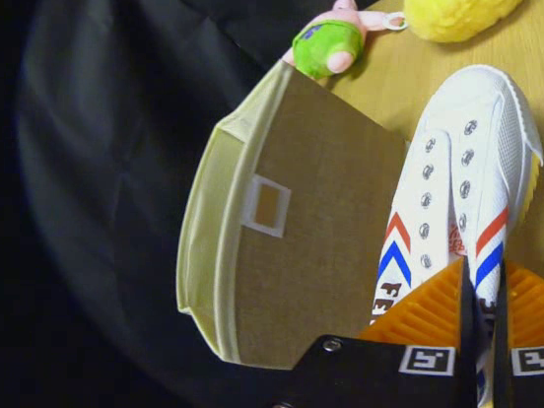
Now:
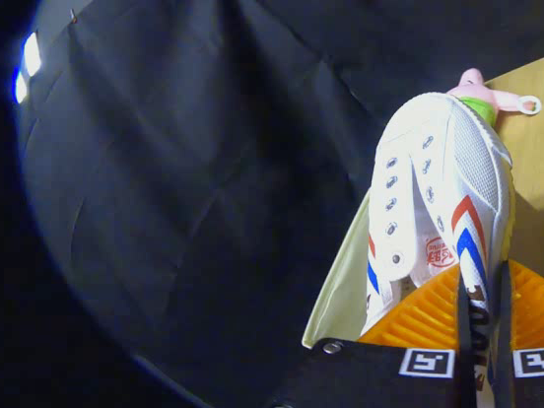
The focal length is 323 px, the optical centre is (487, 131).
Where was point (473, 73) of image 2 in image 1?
[345, 0]
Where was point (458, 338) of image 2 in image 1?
on the gripper
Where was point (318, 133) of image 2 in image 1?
[209, 94]
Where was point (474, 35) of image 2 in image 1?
out of view
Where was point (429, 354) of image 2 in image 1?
on the gripper
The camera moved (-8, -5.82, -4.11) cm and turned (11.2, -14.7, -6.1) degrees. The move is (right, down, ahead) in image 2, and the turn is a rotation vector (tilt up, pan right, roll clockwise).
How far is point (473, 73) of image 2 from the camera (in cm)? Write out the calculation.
In image 1: (345, 0)
Lens distortion: too large to triangulate
Depth ≈ 74.9 cm
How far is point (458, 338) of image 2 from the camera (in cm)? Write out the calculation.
In image 1: it moves with the camera, so can't triangulate
Depth ≈ 7.6 cm
